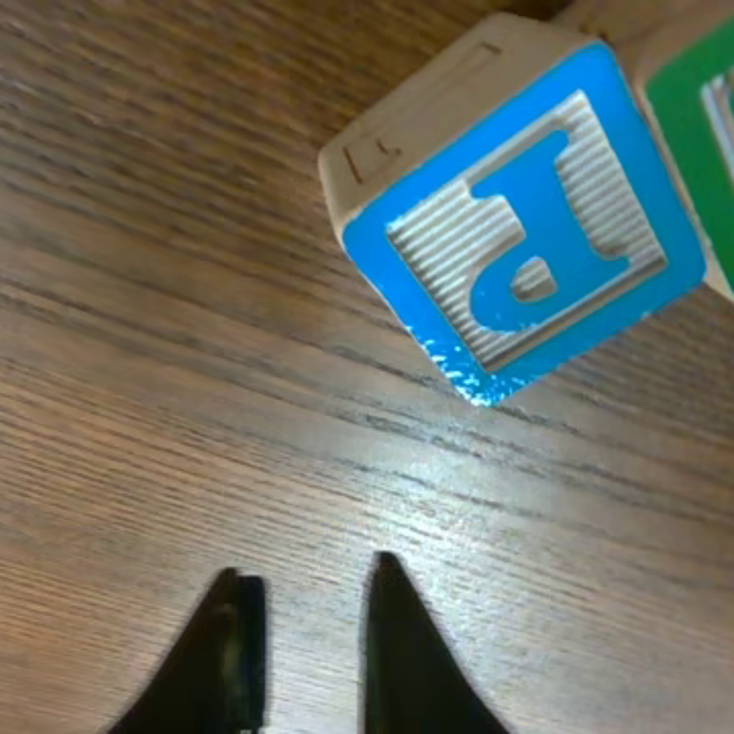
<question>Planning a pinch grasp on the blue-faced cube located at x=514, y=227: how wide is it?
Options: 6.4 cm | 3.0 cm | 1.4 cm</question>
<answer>3.0 cm</answer>
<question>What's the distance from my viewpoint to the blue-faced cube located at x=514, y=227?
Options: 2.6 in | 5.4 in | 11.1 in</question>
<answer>2.6 in</answer>
